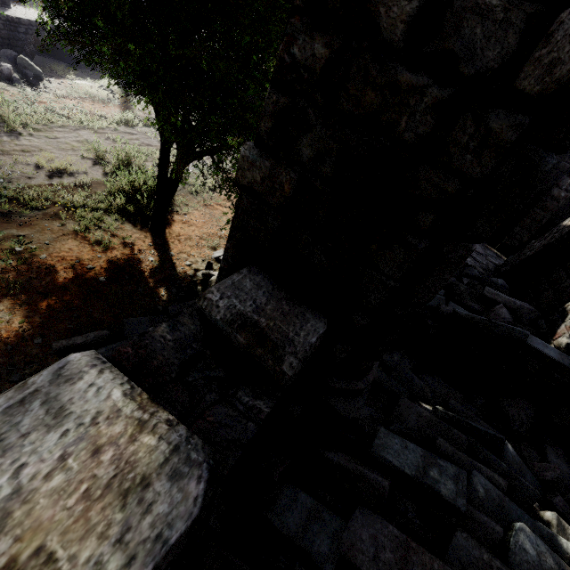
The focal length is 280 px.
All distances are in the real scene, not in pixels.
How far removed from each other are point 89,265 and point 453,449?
6516mm

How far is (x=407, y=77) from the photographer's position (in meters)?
1.37

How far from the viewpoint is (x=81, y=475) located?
0.89m

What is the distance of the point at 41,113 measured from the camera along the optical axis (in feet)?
31.8

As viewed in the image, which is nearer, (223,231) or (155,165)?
(223,231)

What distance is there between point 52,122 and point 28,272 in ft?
24.7

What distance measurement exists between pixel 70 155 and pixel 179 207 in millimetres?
3426

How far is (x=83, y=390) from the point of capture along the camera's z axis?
1.06m

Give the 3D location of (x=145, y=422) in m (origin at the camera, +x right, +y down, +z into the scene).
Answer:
(-0.52, 0.51, 1.06)

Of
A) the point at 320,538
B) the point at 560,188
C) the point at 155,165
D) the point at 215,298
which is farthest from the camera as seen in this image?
the point at 560,188

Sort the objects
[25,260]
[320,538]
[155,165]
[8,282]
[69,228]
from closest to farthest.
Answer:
[320,538] < [8,282] < [25,260] < [69,228] < [155,165]

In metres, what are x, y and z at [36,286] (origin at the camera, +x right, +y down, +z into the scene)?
(-4.15, 0.02, 4.75)

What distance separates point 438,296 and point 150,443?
6.16 m

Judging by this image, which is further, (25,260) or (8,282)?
(25,260)

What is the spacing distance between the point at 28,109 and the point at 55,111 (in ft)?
3.27

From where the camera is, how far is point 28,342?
404cm

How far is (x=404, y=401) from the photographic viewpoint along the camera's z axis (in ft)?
12.8

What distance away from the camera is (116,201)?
7.15 m

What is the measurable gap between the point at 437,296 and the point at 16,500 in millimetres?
6495

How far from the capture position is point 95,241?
6035 millimetres

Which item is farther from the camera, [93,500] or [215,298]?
[215,298]

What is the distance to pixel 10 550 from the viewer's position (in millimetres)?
735

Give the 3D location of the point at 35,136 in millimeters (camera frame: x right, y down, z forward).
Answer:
(-7252, -4305, 8273)
